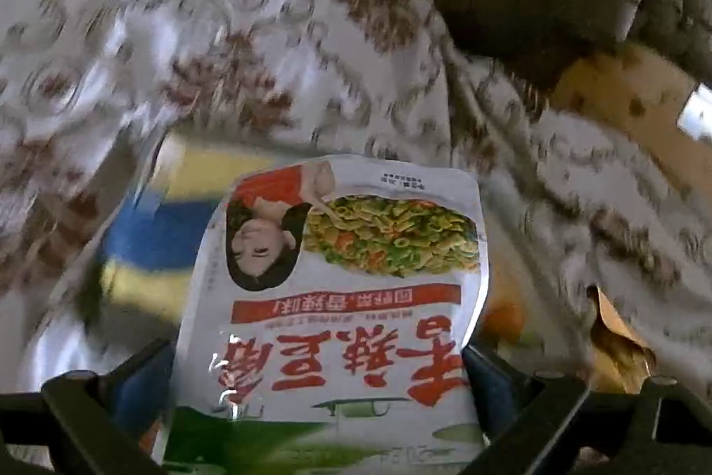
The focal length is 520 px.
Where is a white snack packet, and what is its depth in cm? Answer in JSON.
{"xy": [344, 290], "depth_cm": 14.4}
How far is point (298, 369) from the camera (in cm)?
13.0
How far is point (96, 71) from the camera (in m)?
0.495
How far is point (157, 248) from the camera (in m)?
0.372
